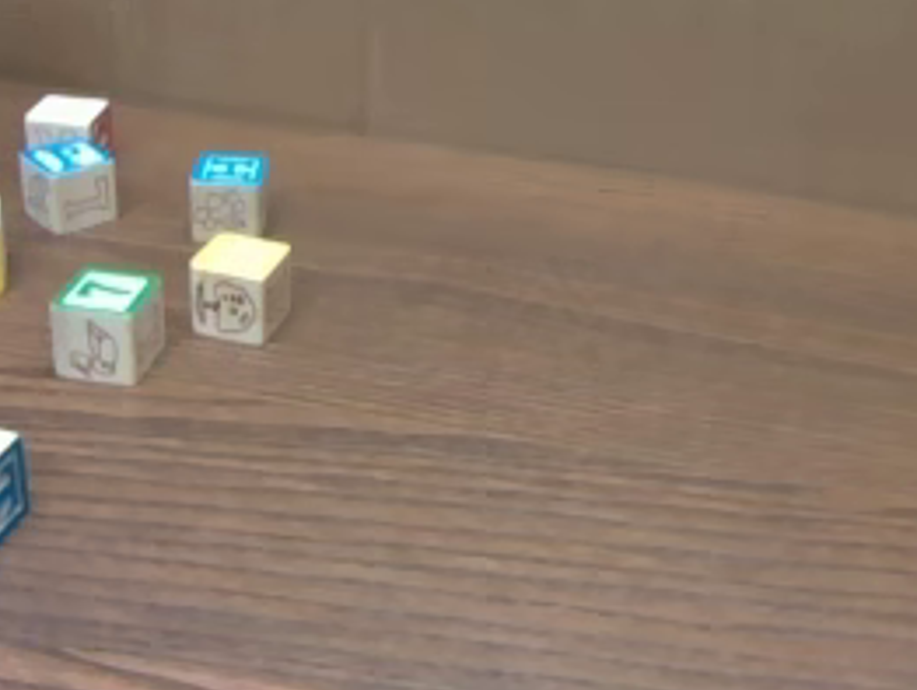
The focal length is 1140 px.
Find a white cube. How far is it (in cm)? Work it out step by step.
Position in the image: (64, 166)
Edges: (22, 187), (113, 187)
Size in the image = 113 − 22 = 91 px
Physical size ≈ 3.8 cm
Depth = focal length × physical size / size in the image = 1140 × 3.8 / 91 = 47.6 cm
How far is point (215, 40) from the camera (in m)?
0.637
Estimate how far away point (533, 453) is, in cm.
40.6
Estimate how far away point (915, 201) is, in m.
0.637
